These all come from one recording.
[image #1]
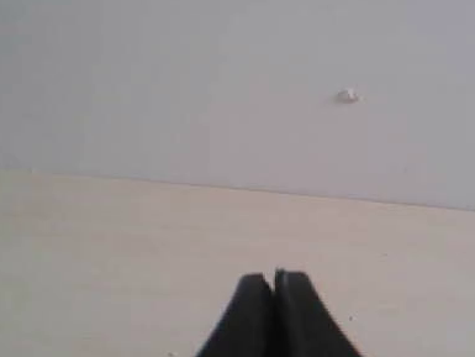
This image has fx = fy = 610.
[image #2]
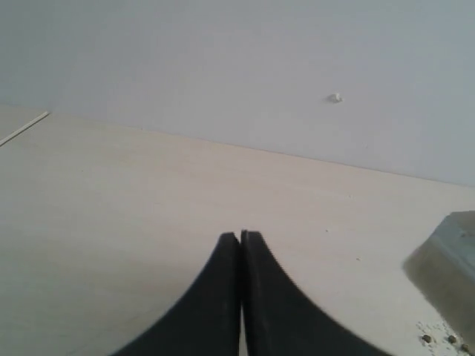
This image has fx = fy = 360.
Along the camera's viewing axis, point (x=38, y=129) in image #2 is 63 centimetres out.
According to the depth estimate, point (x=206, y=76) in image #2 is 63 centimetres from the camera.
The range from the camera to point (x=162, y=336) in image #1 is 46 centimetres.
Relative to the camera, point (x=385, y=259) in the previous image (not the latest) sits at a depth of 59 centimetres.
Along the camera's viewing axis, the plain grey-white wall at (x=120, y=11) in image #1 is 60 centimetres out.
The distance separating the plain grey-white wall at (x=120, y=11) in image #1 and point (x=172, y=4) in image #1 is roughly 5 centimetres.
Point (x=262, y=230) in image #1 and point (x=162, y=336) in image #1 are 19 centimetres apart.
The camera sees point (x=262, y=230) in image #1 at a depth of 62 centimetres.
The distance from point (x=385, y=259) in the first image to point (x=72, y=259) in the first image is 29 centimetres.
